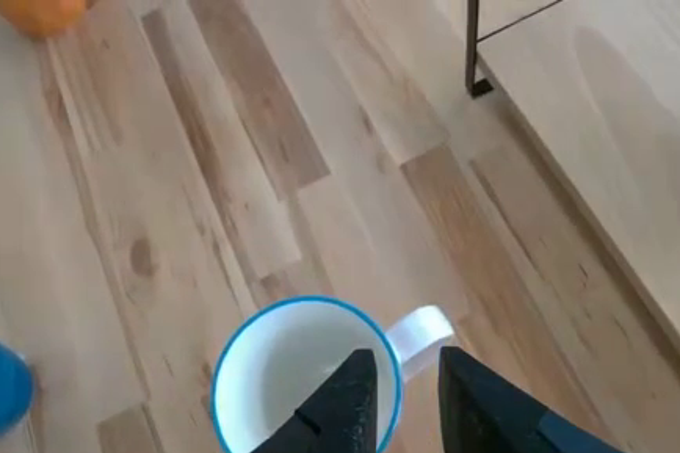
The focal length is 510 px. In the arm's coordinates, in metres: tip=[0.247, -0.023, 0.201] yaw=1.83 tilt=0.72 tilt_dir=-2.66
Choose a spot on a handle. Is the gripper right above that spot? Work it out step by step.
Handle: pixel (422, 331)
Where the gripper would land: (444, 428)
Offset right in the picture ≈ -0.005 m
Offset up in the picture ≈ 0.037 m
Picture right, in the arm's axes = (cos(yaw), sin(yaw)) = (cos(1.83), sin(1.83)) = (-0.256, 0.967)
Picture up, in the arm's axes = (-sin(yaw), cos(yaw)) = (-0.967, -0.256)
Move = offset right * picture right + offset up * picture up = -0.005 * (-0.256, 0.967) + 0.037 * (-0.967, -0.256) = (-0.034, -0.014) m
Target = tip + move = (0.247, -0.023) + (-0.034, -0.014) = (0.213, -0.037) m
Length of the move = sqrt((-0.034)^2 + (-0.014)^2) = 0.037 m
Lined up (within 0.02 m)? 0.037 >= 0.02, so no
